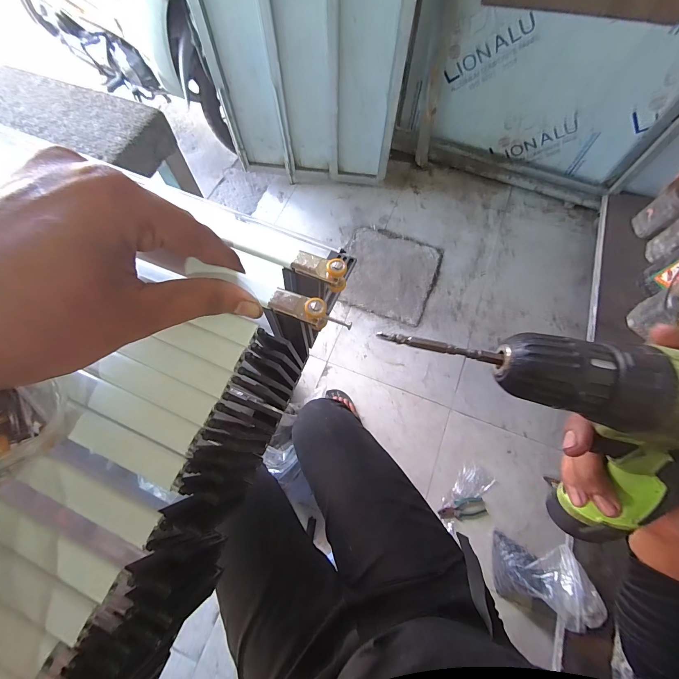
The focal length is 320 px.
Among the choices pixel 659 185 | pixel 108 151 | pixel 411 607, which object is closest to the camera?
pixel 108 151

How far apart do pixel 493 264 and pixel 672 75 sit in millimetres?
736

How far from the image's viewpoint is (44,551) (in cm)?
14.8

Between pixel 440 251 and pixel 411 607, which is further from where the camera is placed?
pixel 440 251

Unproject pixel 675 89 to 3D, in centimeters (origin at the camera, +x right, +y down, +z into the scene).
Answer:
(107.8, -80.2, 104.0)

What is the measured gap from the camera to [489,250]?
1426mm

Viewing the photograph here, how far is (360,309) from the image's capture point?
134.8 centimetres

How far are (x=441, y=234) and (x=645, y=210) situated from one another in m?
0.714

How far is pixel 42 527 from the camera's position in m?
0.152

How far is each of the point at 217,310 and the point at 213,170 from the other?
2.015 m

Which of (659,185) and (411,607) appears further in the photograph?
(659,185)

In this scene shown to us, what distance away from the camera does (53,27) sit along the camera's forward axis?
5.529 feet

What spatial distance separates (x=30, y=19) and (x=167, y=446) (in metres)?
2.658

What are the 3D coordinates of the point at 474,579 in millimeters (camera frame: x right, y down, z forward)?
(202, 358, 472)

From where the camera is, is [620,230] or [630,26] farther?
[620,230]

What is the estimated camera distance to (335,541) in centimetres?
55.9

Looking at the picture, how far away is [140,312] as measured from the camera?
0.157 metres

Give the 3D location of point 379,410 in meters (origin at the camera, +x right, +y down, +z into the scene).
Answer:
(0.149, 0.263, 1.178)

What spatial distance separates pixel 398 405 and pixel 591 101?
4.383 ft

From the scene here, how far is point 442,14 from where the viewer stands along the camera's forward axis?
1.106 meters

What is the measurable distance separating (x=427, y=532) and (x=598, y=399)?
0.460 metres

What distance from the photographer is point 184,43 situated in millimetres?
1388

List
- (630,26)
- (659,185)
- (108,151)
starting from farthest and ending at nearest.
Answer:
(659,185), (630,26), (108,151)
